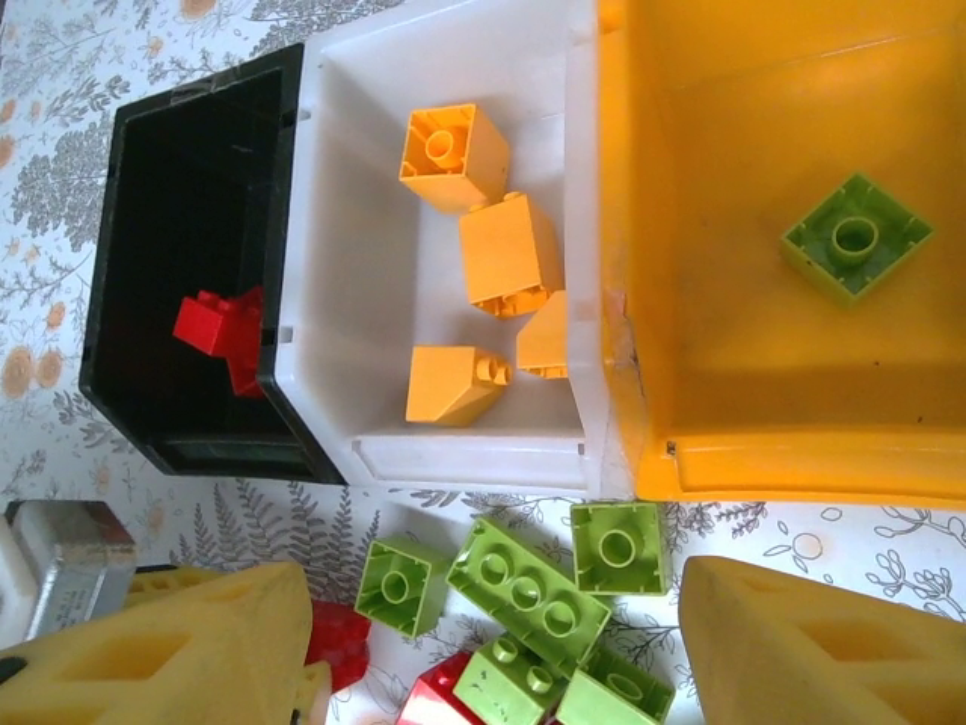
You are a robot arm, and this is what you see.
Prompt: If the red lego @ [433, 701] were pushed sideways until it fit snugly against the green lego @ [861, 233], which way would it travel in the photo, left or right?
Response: right

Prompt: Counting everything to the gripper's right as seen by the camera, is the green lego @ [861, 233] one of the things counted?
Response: yes

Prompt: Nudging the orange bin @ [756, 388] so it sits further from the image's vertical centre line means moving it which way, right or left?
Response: right

